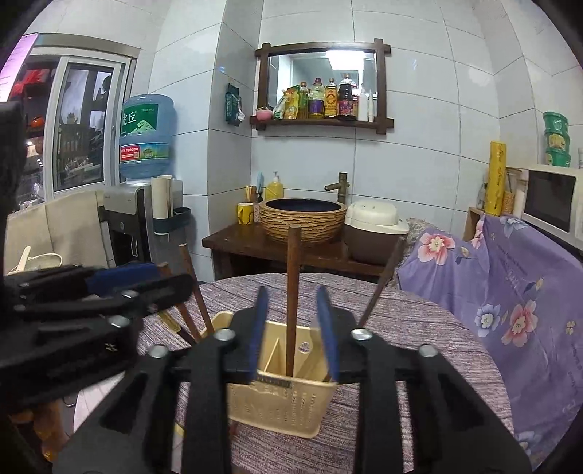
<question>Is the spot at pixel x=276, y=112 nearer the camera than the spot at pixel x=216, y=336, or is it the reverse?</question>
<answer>spot at pixel x=216, y=336</answer>
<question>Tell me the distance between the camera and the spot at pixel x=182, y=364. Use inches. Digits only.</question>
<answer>2.4</answer>
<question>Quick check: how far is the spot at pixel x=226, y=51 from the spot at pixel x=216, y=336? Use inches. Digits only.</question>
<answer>48.2</answer>
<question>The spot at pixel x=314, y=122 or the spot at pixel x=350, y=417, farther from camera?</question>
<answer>spot at pixel x=314, y=122</answer>
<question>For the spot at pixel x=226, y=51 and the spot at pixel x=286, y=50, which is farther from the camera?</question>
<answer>spot at pixel x=286, y=50</answer>
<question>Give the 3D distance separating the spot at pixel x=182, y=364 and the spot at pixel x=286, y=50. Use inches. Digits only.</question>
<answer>56.1</answer>
